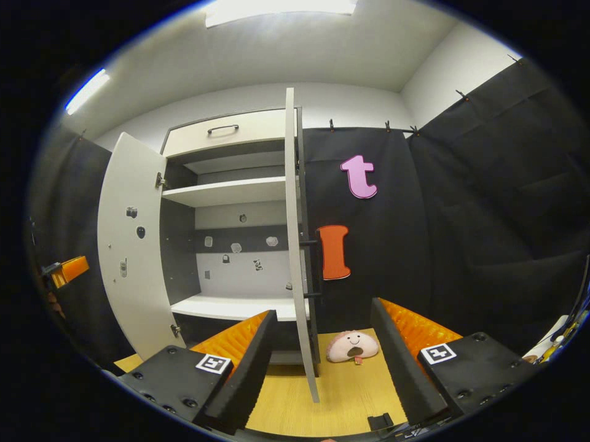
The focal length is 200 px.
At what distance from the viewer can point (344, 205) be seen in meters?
0.885

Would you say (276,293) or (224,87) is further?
(224,87)

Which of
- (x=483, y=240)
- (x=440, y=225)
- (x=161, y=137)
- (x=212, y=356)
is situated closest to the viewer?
(x=212, y=356)

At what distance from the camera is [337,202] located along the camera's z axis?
891 mm

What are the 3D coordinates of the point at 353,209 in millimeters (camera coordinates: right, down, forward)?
(268, -60, 879)

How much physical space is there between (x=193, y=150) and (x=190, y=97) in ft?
6.022

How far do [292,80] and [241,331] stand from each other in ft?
7.143

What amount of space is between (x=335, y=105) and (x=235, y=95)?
0.982 meters

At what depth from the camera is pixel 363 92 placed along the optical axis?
145.7 cm

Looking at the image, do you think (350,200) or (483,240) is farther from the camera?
(350,200)

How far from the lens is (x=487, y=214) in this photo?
18.90 inches

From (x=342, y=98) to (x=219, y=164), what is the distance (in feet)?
4.758

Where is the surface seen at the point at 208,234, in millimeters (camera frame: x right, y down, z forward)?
(-374, 61, 789)

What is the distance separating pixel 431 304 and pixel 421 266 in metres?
0.248

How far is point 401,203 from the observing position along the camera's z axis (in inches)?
33.00

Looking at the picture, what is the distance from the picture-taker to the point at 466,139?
0.514m

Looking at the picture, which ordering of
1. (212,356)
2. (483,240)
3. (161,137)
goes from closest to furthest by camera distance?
(212,356) → (483,240) → (161,137)

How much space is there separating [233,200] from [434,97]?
1.705 m

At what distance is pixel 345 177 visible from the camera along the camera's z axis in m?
0.897

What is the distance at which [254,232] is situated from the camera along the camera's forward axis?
0.782 metres

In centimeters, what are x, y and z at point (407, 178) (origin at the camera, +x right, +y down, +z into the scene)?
(54.9, -24.2, 84.2)

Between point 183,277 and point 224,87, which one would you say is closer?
point 183,277

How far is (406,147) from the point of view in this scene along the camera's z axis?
864 millimetres
